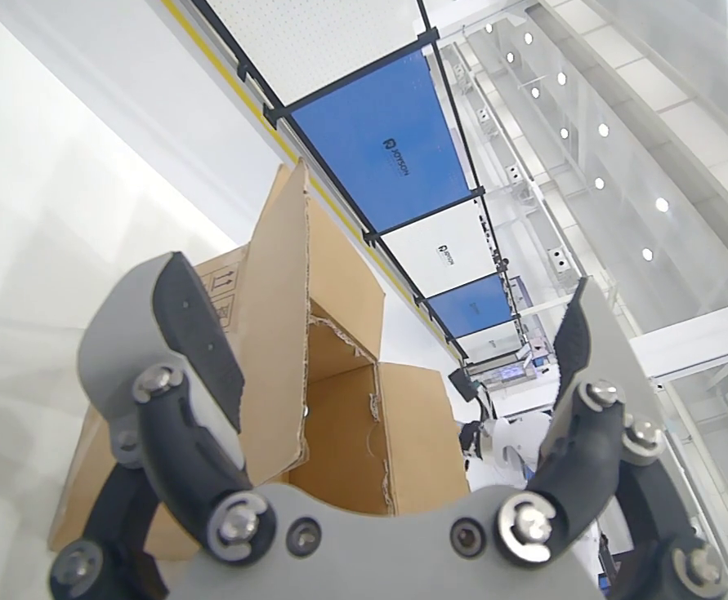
Need to know if the spot at x=430, y=286 is further from the camera than the box at x=346, y=404. Answer in JSON. Answer: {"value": true}
Depth of the spot at x=164, y=149 from the viewer? Report lengths in meters. Answer in JSON. Answer: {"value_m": 1.53}
From the camera's viewpoint, is the spot at x=454, y=173 closer in than the spot at x=477, y=108? Answer in JSON. Answer: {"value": true}
Work out how far the spot at x=692, y=33 is from the camera's viewpoint. Report lengths in meters. Answer in JSON. Answer: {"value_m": 3.92}
I'm trying to figure out if the spot at x=140, y=187 or the spot at x=285, y=159 is closer to the camera. Which? Answer in JSON. Answer: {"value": "spot at x=140, y=187"}
Estimate the true distance between the spot at x=285, y=159 and the box at x=346, y=404. Report lengths in meters. Answer in JSON. Answer: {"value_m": 2.25}
What distance separates the spot at x=164, y=149 from the spot at x=692, y=33? Report lengths in meters. Answer in JSON. Answer: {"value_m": 5.85}
